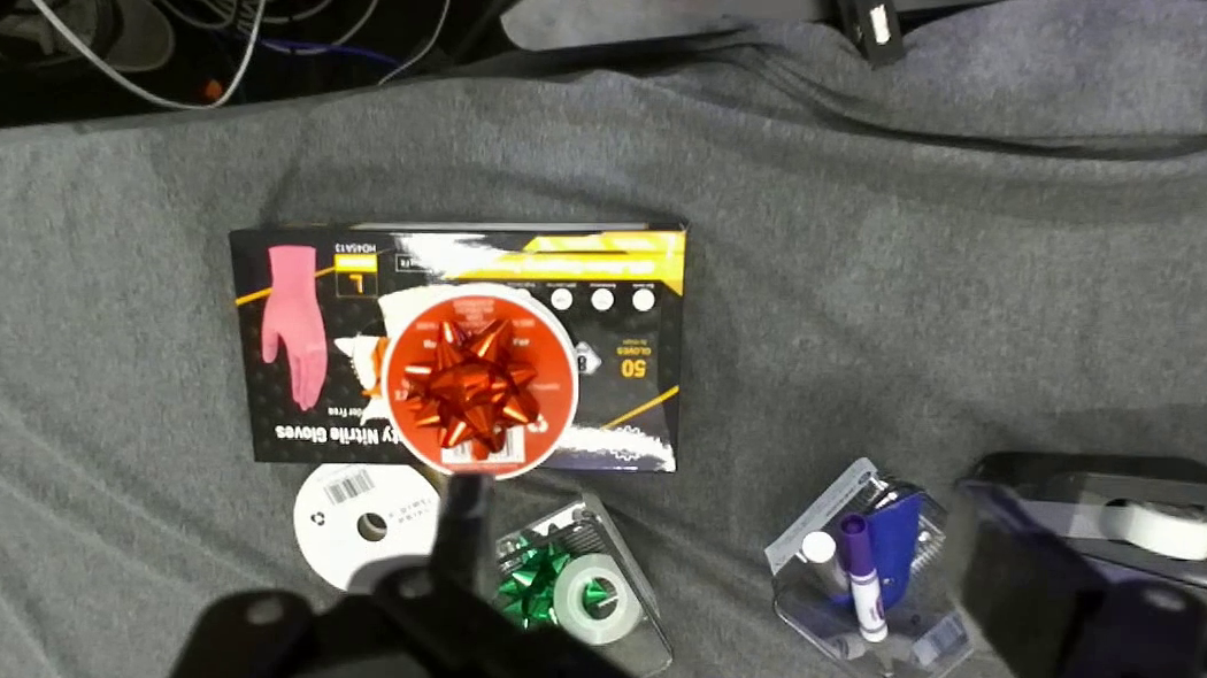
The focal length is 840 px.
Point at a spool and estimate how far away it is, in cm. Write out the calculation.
Position in the image: (474, 306)
Endpoints: (382, 380), (577, 380)
Size in pixels = 577 − 382 = 195 px
Actual size ≈ 9.8 cm
Depth = focal length × actual size ÷ size in pixels = 840 × 9.8 ÷ 195 = 42.2 cm
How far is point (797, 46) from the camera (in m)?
0.432
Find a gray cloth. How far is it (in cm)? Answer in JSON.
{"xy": [996, 254], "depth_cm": 46.8}
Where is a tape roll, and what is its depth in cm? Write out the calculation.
Position in the image: (592, 567)
Endpoints: (569, 563), (615, 640)
Size in pixels = √((615 − 569)² + (640 − 563)²) = 90 px
Actual size ≈ 5.4 cm
Depth = focal length × actual size ÷ size in pixels = 840 × 5.4 ÷ 90 = 50.4 cm
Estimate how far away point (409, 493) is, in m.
0.513
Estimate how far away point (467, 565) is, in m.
0.127
